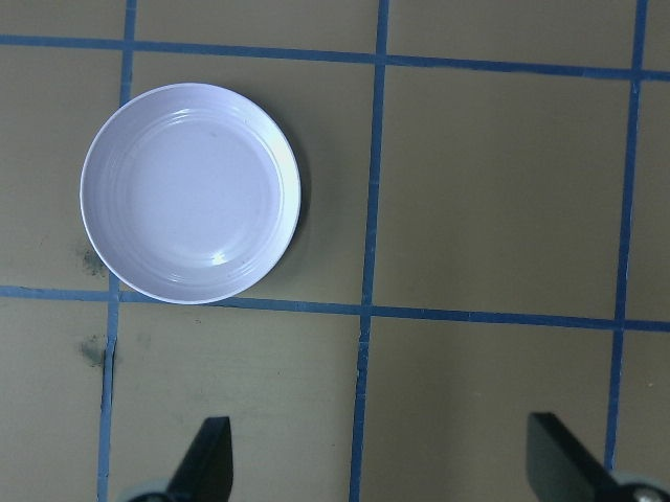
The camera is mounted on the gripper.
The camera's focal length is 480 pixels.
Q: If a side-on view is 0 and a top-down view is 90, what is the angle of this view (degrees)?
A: about 89 deg
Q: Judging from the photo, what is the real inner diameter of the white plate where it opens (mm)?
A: about 188 mm
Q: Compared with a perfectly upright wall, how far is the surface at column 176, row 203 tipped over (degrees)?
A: about 89 deg
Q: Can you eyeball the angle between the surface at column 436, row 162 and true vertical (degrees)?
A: about 90 deg
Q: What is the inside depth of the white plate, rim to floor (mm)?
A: about 22 mm
